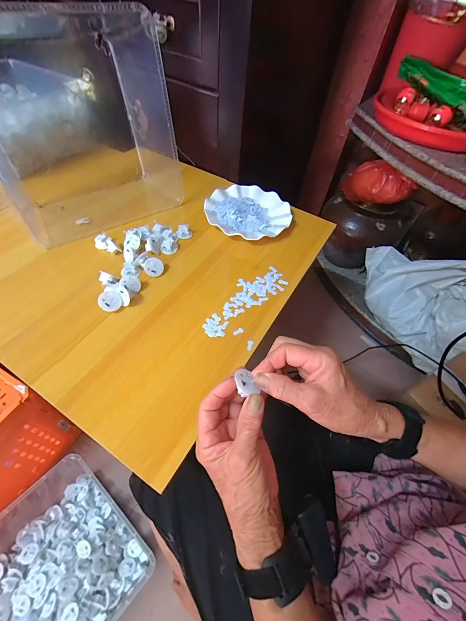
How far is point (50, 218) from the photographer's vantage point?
56.0cm

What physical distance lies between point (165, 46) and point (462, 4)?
0.834 meters

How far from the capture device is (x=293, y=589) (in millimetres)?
237

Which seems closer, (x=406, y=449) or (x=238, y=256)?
(x=406, y=449)

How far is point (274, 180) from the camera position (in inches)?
46.02

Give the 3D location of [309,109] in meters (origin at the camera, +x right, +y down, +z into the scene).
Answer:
(0.261, -0.684, 0.929)

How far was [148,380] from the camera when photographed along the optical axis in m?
0.371

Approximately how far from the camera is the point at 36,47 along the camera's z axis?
2.195 feet

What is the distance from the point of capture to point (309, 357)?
27.4 cm

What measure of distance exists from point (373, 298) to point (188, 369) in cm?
79.6

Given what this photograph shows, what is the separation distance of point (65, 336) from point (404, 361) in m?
1.054

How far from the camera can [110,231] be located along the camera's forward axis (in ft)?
1.751

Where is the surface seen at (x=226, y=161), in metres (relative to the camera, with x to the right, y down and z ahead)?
(-0.017, -0.371, 0.679)

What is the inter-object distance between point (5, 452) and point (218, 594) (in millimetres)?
510

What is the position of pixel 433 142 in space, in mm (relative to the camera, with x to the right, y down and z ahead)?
(490, -411, 669)

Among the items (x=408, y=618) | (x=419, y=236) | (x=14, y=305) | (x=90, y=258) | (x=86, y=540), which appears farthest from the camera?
(x=419, y=236)

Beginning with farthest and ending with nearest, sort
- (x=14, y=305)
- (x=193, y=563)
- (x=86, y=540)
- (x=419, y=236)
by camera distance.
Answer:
1. (x=419, y=236)
2. (x=86, y=540)
3. (x=14, y=305)
4. (x=193, y=563)

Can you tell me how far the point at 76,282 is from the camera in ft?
1.539

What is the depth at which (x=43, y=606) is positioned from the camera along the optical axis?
0.526 meters

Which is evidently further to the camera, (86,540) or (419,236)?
(419,236)

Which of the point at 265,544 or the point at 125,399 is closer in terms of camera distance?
the point at 265,544

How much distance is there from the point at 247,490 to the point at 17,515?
2.312ft

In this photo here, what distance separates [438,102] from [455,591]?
0.963 meters
